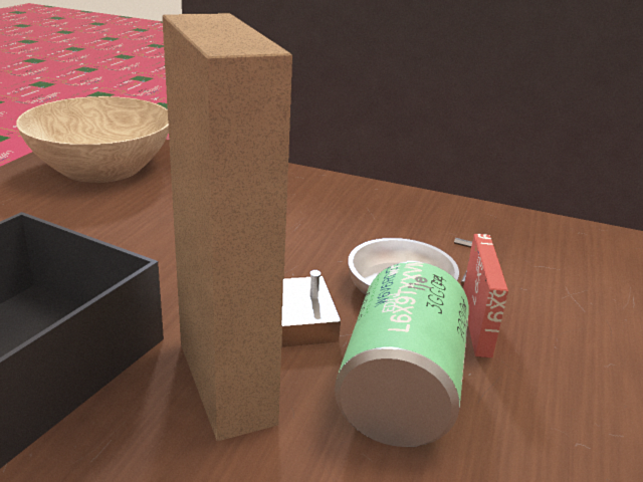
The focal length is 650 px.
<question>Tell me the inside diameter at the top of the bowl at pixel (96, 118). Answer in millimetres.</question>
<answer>159</answer>
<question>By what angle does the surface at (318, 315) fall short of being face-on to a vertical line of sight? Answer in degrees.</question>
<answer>0</answer>
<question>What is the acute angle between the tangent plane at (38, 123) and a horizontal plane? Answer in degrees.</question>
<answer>66</answer>
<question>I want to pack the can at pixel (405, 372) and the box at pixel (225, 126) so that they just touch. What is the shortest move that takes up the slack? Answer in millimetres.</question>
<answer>33</answer>
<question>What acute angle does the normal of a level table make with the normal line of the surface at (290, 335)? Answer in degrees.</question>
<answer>90</answer>
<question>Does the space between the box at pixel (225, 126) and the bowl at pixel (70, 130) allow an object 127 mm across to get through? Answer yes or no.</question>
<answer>Yes</answer>
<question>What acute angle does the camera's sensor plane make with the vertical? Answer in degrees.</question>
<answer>29</answer>
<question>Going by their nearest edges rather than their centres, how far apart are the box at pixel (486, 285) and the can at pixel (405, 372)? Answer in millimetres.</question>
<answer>12</answer>
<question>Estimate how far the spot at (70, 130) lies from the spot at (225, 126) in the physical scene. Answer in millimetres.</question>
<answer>541</answer>
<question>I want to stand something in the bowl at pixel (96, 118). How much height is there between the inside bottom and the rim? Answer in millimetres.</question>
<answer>56</answer>
